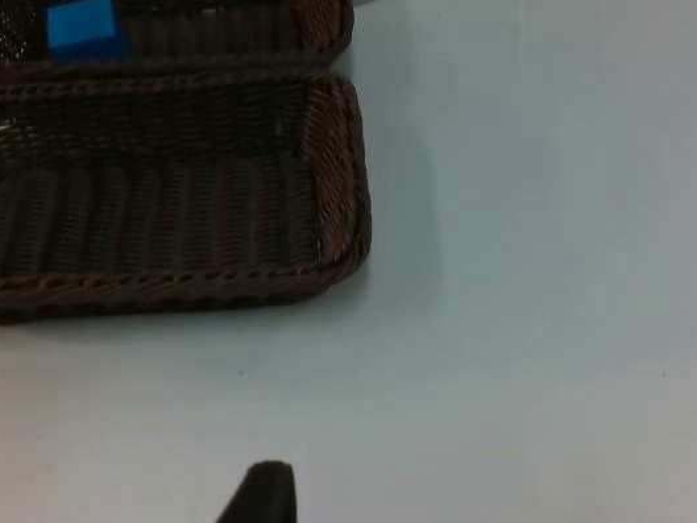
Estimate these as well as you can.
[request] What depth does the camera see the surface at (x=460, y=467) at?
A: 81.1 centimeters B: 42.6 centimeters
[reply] B
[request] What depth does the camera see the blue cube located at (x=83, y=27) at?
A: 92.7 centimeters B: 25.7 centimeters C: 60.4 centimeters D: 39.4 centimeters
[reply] C
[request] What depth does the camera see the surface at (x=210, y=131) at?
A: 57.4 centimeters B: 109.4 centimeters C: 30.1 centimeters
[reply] A
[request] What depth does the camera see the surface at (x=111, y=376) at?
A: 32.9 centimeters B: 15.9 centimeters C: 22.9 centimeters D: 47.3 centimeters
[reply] D
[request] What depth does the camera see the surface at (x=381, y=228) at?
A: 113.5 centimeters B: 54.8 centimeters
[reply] B
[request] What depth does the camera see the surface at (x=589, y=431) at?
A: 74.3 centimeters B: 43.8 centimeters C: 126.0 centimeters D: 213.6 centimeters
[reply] B
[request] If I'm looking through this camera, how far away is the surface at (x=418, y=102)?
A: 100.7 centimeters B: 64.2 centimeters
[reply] B
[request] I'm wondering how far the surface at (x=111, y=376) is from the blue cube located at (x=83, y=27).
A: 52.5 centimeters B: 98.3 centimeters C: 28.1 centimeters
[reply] C
